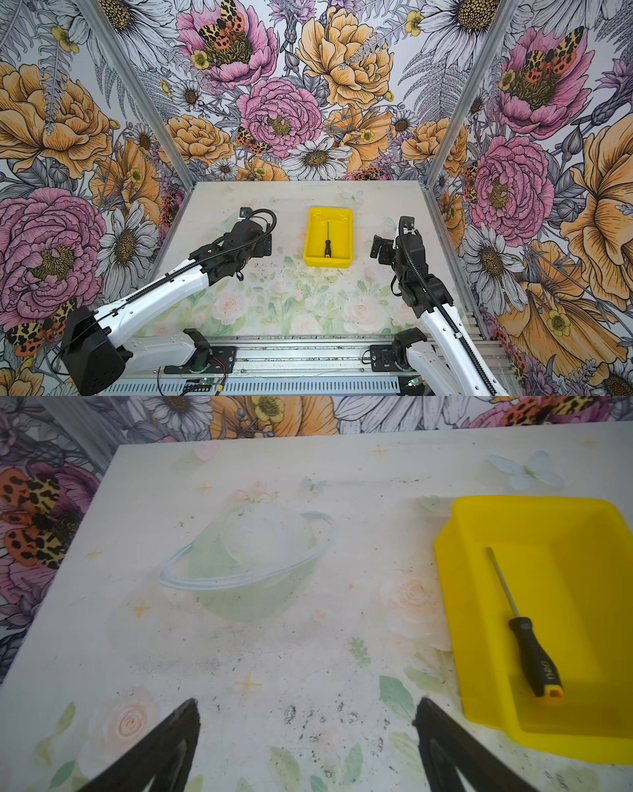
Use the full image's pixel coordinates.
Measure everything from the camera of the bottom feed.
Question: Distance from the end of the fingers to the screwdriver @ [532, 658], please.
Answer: about 0.30 m

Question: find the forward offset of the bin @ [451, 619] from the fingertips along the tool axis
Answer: about 0.17 m

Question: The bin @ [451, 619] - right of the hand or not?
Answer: yes

